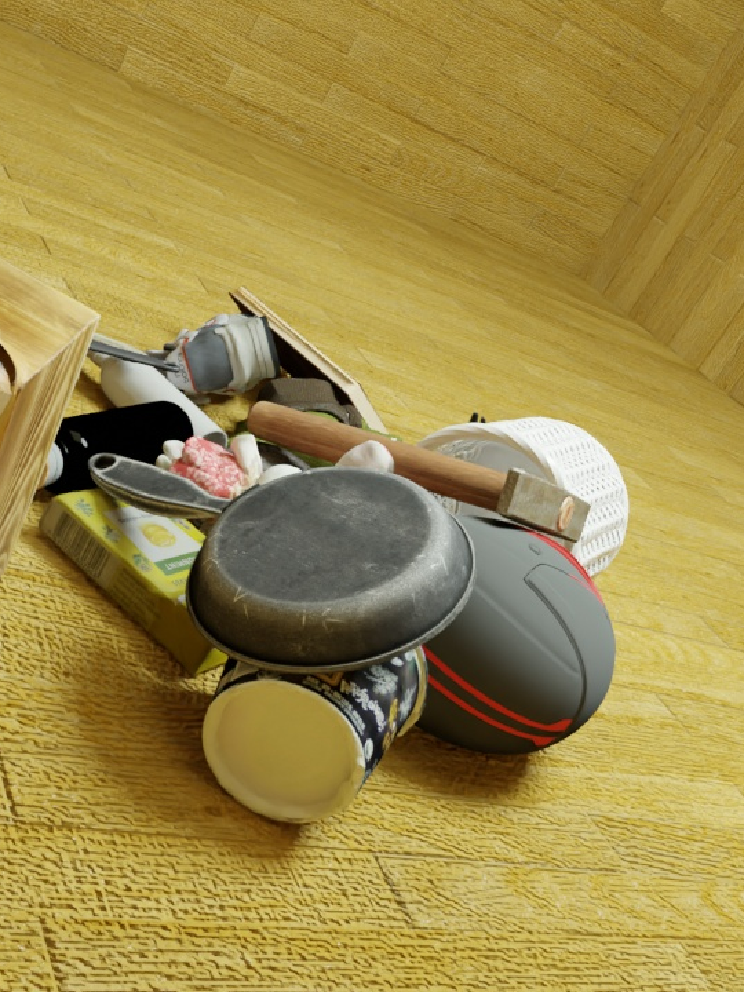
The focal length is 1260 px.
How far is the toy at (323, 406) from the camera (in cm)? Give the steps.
Edge pixels: (260, 386), (323, 464)
True span parallel to the image plane: about 10.3 cm
Span in pixels = sqrt((323 - 260)^2 + (464 - 386)^2) = 100 px
Distance from the camera = focal length * true span / span in pixels = 1260 * 10.3 / 100 = 129.8 cm
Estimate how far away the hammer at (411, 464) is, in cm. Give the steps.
Edge pixels: (251, 411), (584, 520)
True span parallel to the image plane: about 29.7 cm
Span in pixels = sqrt((584 - 251)^2 + (520 - 411)^2) = 350 px
Distance from the camera = focal length * true span / span in pixels = 1260 * 29.7 / 350 = 106.9 cm
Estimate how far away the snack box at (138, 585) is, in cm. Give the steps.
Edge pixels: (54, 496), (225, 660)
True span parallel to the image plane: about 18.0 cm
Span in pixels = sqrt((225 - 54)^2 + (660 - 496)^2) = 237 px
Distance from the camera = focal length * true span / span in pixels = 1260 * 18.0 / 237 = 95.7 cm
